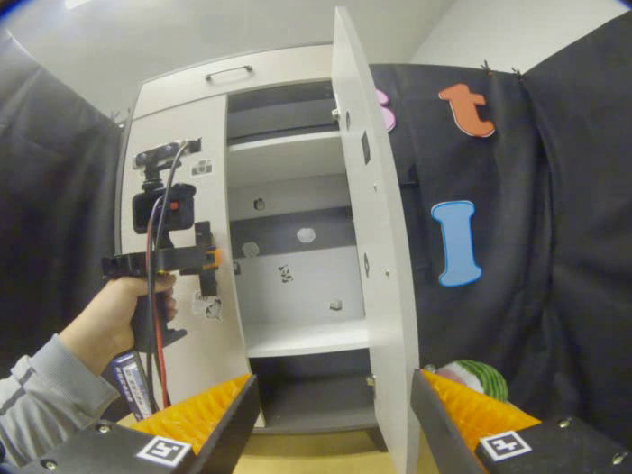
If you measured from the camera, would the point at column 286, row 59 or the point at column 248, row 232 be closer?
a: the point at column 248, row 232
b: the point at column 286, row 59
b
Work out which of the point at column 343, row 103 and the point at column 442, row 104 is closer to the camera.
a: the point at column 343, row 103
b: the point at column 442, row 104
a
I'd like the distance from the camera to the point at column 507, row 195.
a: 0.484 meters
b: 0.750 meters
b
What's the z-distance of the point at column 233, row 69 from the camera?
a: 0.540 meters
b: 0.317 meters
a
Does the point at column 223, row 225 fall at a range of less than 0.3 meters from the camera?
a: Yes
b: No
b
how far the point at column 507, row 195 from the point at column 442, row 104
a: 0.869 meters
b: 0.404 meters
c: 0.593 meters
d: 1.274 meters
b
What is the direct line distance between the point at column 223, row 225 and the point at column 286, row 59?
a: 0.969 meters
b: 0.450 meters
b
